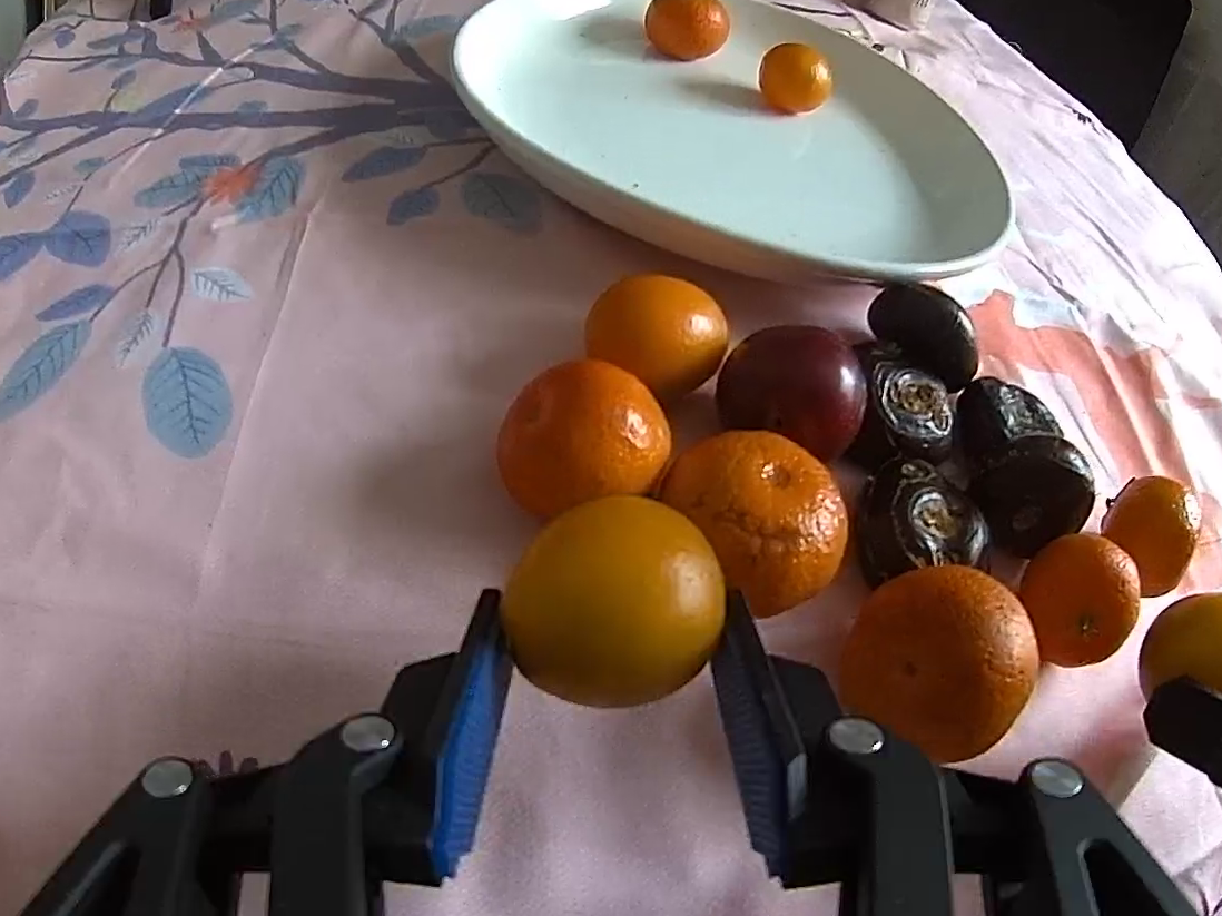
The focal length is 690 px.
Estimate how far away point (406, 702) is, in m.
0.087
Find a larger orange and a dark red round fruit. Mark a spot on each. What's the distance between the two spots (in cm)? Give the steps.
Larger orange: pixel (939, 661), depth ≈ 12.2 cm
Dark red round fruit: pixel (790, 381), depth ≈ 16.9 cm
Gap across the image ≈ 6.3 cm
Depth gap = 16.9 − 12.2 = 4.7 cm
Total distance = √(gap across the image² + depth gap²) = √(6.3² + 4.7²) = 7.9 cm
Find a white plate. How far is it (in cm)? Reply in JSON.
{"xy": [877, 185], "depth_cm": 28.6}
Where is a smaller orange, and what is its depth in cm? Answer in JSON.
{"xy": [1082, 587], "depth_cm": 14.8}
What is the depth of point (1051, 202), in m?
0.330
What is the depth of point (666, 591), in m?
0.105
